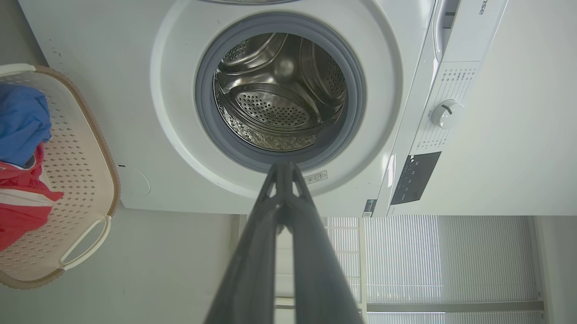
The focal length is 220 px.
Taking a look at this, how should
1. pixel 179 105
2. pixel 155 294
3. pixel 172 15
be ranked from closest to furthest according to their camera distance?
pixel 172 15 → pixel 179 105 → pixel 155 294

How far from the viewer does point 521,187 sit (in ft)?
1.885

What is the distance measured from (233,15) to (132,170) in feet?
1.440

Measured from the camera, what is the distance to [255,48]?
2.405ft

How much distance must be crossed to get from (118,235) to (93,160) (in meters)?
0.336

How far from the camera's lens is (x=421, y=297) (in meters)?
1.583

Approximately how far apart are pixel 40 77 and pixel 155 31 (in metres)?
0.184

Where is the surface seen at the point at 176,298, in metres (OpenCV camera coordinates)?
(-0.489, 0.634, 0.961)

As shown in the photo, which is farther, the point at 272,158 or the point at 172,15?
the point at 272,158

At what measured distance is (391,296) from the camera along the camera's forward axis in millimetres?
1637

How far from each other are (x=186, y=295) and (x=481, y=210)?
1.247 m

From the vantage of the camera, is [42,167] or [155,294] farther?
[155,294]

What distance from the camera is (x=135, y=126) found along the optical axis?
47.5 cm

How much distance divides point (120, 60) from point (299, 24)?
0.335 m

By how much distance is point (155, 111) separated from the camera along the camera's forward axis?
45.4cm

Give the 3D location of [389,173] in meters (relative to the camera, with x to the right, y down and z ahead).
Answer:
(0.243, 0.044, 0.522)

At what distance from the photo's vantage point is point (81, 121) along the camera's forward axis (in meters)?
0.389

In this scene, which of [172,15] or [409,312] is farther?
[409,312]

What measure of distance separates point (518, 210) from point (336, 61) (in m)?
0.738

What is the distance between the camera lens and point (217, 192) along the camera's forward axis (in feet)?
1.881

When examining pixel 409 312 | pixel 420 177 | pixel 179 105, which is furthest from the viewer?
pixel 409 312

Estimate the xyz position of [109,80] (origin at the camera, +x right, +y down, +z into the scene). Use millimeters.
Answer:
(-345, -147, 421)

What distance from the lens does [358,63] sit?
1.334 ft
